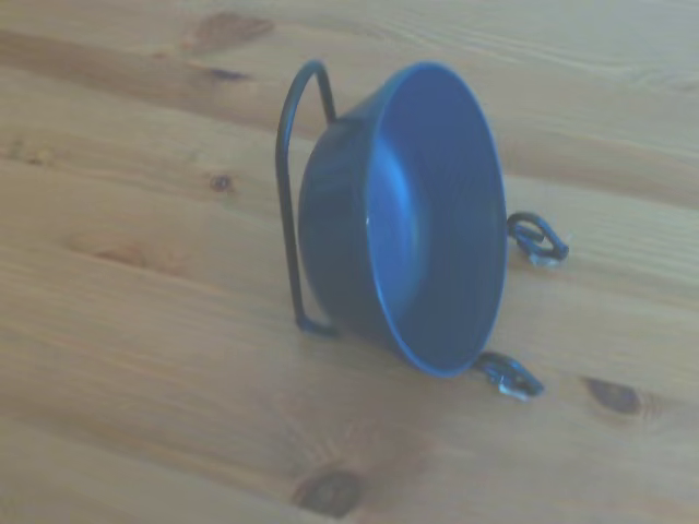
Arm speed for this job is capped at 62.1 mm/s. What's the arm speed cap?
62.1 mm/s
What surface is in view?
It is a light wooden surface with visible grain and dark knots.
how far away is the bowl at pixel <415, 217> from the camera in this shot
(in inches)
Approx. 13.6 inches
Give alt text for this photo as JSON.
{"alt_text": "A blue bowl with dark wire parts lying on its side on a wooden surface"}
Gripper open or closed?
No gripper is visible in the photo, so I can't tell.
